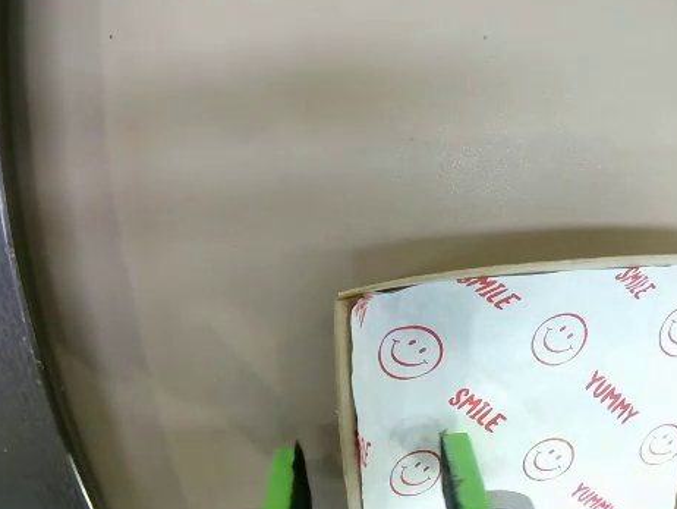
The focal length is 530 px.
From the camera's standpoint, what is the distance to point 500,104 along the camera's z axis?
0.138 m

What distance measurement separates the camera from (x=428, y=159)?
0.142 metres

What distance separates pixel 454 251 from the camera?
0.148m

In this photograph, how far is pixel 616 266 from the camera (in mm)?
127

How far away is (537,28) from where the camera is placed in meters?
0.133

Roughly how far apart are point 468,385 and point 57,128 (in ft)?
0.478

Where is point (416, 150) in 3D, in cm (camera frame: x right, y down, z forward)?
(2.1, -2.9, 14.2)

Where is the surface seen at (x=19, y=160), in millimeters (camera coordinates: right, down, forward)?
(-100, -31, 144)

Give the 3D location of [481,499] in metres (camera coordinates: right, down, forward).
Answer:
(0.031, 0.054, 0.105)

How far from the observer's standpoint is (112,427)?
165mm

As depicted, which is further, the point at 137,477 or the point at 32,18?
the point at 137,477

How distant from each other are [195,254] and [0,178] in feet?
0.221

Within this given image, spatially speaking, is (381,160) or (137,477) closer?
(381,160)

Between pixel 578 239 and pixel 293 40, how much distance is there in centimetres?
9.9

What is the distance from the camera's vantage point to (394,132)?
141 mm

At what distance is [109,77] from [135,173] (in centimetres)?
3.0

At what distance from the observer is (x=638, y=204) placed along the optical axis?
0.143 metres

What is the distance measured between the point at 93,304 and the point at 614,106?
0.169 meters

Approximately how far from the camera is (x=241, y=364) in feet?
0.518

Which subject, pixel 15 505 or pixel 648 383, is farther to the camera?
pixel 15 505
